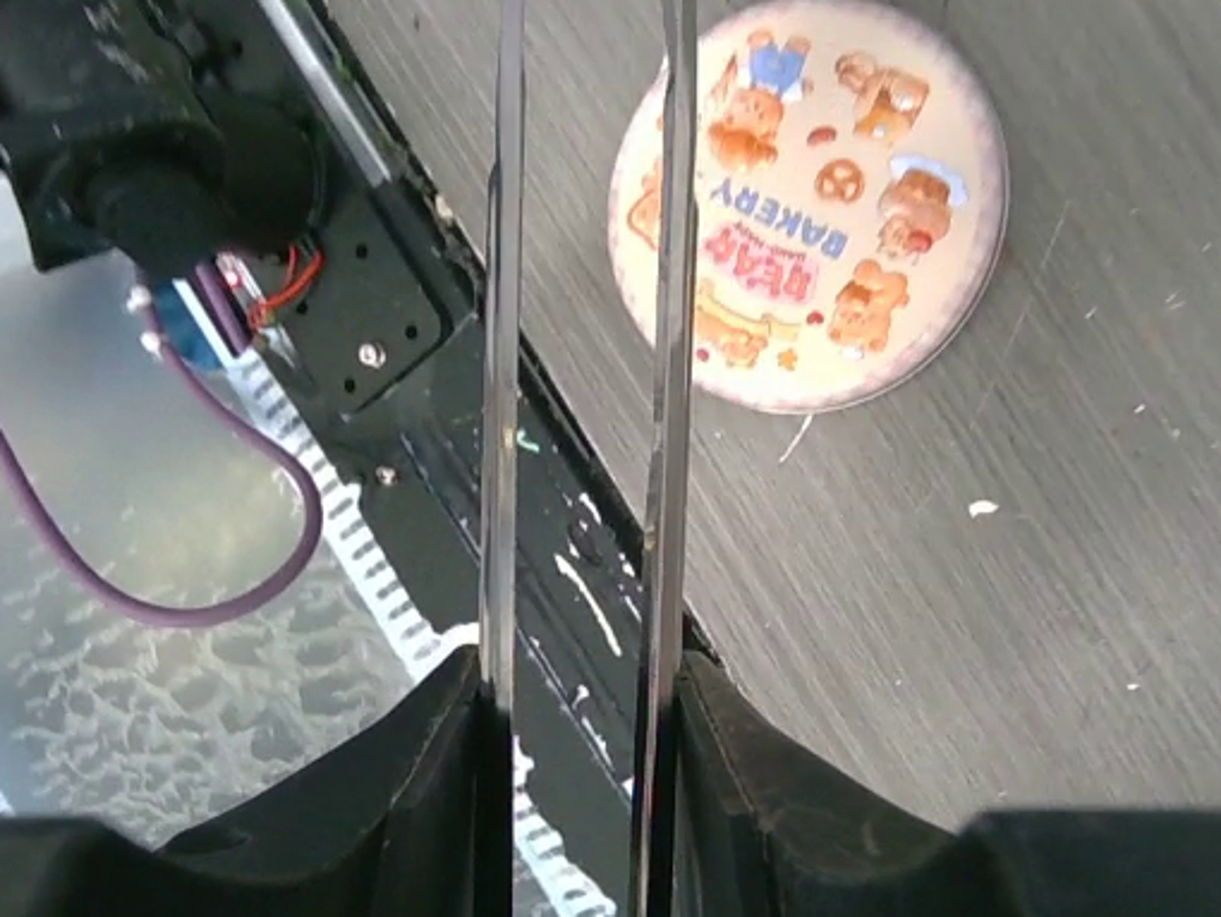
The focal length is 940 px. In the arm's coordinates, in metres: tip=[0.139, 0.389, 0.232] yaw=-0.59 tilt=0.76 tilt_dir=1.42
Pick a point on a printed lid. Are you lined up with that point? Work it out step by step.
Printed lid: at (853, 171)
Spot straight below the gripper: (813, 490)
Error right in the image ≈ 0.012 m
Error up in the image ≈ 0.108 m
Image right, in the arm's axes = (cos(yaw), sin(yaw)) = (cos(-0.59), sin(-0.59)) = (0.831, -0.556)
Image up, in the arm's axes = (-sin(yaw), cos(yaw)) = (0.556, 0.831)
Move = error right × image right + error up × image up = 0.012 × (0.831, -0.556) + 0.108 × (0.556, 0.831) = (0.070, 0.083) m
New position = tip + move = (0.139, 0.389) + (0.070, 0.083) = (0.209, 0.472) m
Length of the move = √(0.070² + 0.083²) = 0.109 m
Lined up (within 0.02 m)? 0.109 ≥ 0.02, so no
